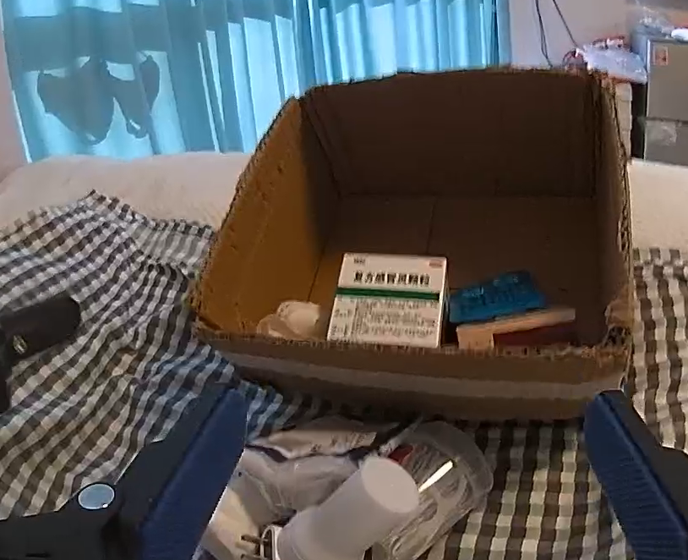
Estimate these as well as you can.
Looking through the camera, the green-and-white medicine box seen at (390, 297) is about 34.8cm away.
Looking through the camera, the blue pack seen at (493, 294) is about 37.9cm away.
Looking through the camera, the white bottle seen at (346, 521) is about 22.2cm away.
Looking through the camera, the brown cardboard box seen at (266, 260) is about 41.6cm away.
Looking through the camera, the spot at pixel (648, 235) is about 41.1cm away.
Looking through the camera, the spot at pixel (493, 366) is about 26.9cm away.
